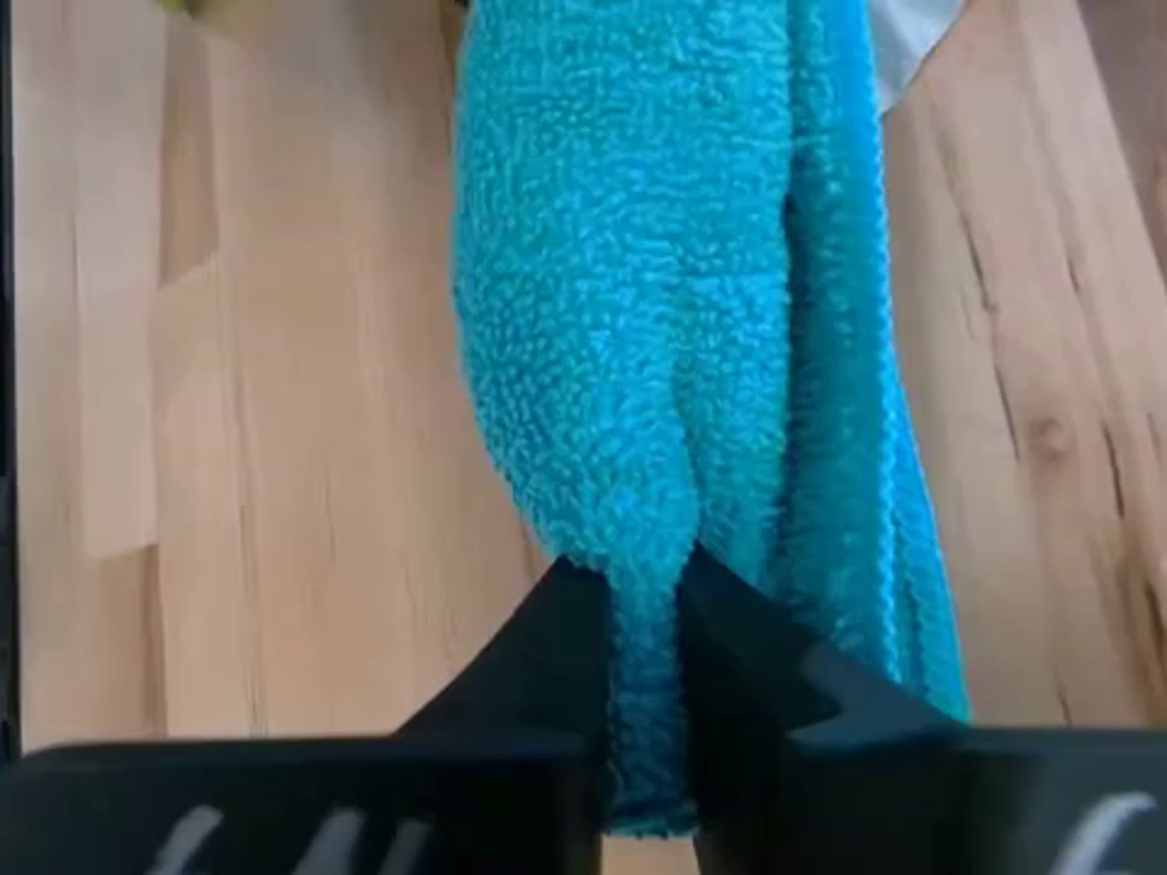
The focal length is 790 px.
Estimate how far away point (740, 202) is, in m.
0.103
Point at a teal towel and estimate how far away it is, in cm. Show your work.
Position in the image: (674, 307)
Edges: (482, 431), (895, 370)
Span in the image = √((895 − 482)² + (431 − 370)²) = 417 px
True span ≈ 5.2 cm
Depth = focal length × true span / span in the image = 790 × 5.2 / 417 = 9.9 cm
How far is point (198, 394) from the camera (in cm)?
19.0
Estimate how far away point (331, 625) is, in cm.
15.6
